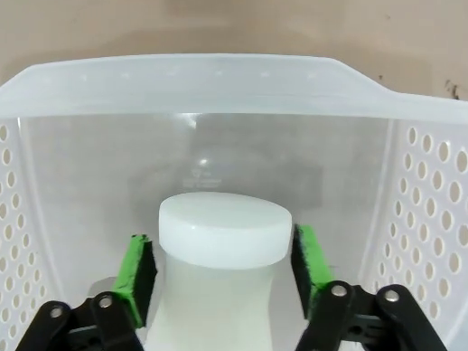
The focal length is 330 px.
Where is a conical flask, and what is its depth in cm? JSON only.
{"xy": [219, 228], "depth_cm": 11.3}
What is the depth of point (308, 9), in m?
0.125
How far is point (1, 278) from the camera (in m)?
0.132
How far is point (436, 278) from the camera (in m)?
0.108
